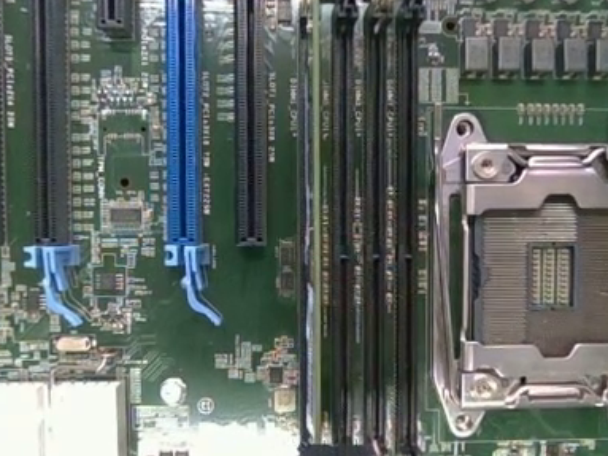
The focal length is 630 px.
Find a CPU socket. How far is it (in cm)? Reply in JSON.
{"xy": [553, 270], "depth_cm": 19.9}
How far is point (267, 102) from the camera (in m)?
0.196
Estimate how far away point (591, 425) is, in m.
0.204
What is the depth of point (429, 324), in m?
0.199
